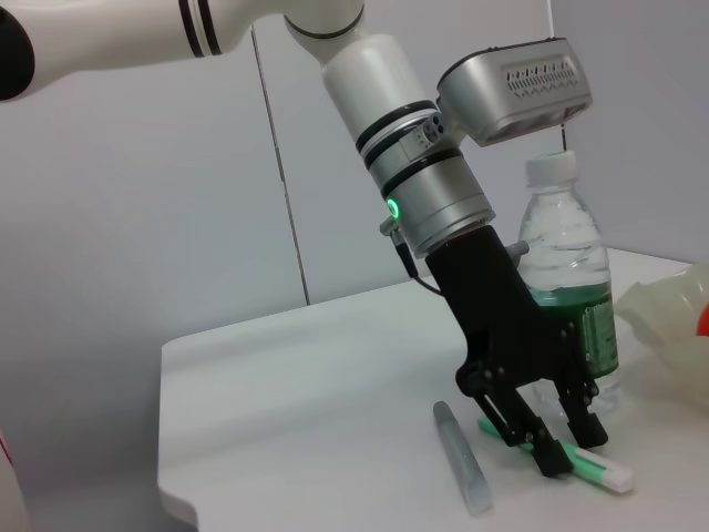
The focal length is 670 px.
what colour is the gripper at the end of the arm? the gripper is black.
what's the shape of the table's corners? the table's visible corners are rounded.
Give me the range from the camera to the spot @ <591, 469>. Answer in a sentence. The spot @ <591, 469> is at a depth of 382 millimeters.
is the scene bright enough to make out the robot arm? yes, the lighting is good enough to see the arm clearly.
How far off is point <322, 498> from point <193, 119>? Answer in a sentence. The distance of point <193, 119> from point <322, 498> is about 556 millimeters.
